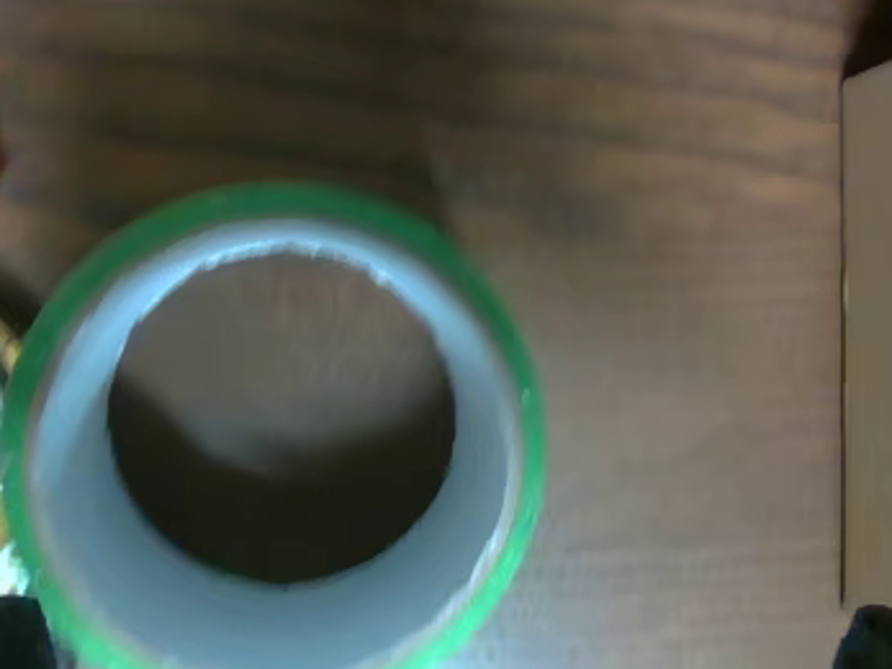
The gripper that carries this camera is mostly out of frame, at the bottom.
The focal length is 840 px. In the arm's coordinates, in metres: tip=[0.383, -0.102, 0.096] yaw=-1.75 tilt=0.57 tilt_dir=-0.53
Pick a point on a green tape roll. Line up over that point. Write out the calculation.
Green tape roll: at (240, 649)
Where the gripper would land: (348, 533)
Gap right in the image ≈ -0.021 m
Gap up in the image ≈ -0.011 m
Image right, in the arm's axes = (cos(yaw), sin(yaw)) = (cos(-1.75), sin(-1.75)) = (-0.178, -0.984)
Image up, in the arm's axes = (-sin(yaw), cos(yaw)) = (0.984, -0.178)
Move = gap right × image right + gap up × image up = -0.021 × (-0.178, -0.984) + (-0.011) × (0.984, -0.178) = (-0.007, 0.023) m
Goal = tip + move = (0.383, -0.102) + (-0.007, 0.023) = (0.376, -0.079) m
Distance to move = √((-0.007)² + 0.023²) = 0.024 m
Lined up already (within 0.02 m)? 0.024 ≥ 0.02, so no
